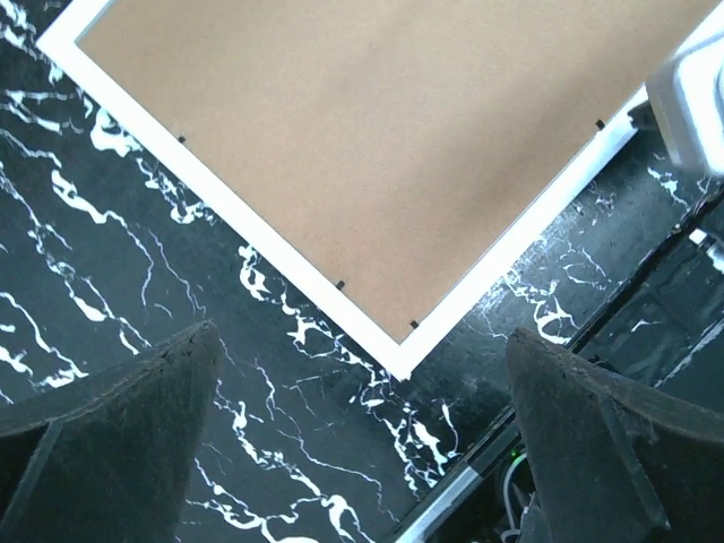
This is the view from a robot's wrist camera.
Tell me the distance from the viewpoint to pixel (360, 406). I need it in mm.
367 millimetres.
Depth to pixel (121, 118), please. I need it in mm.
345 millimetres.
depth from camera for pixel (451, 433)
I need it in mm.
367 millimetres.
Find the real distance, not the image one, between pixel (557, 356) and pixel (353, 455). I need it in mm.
286 millimetres.
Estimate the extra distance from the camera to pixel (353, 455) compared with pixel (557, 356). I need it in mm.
255 millimetres.
